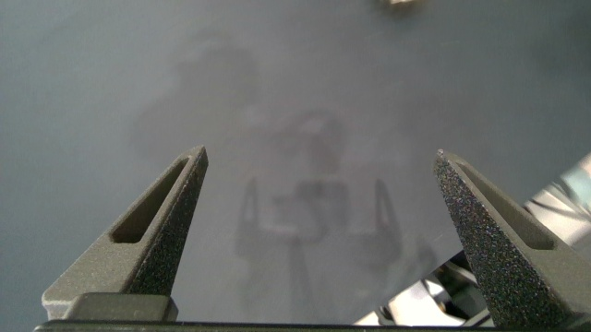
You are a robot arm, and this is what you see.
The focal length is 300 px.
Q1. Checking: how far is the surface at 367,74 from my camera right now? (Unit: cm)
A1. 24.6

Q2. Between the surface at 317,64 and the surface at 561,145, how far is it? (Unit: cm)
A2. 21.3

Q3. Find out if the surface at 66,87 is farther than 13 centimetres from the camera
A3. yes

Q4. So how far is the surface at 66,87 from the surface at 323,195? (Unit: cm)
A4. 22.9

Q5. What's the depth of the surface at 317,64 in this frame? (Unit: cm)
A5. 24.7

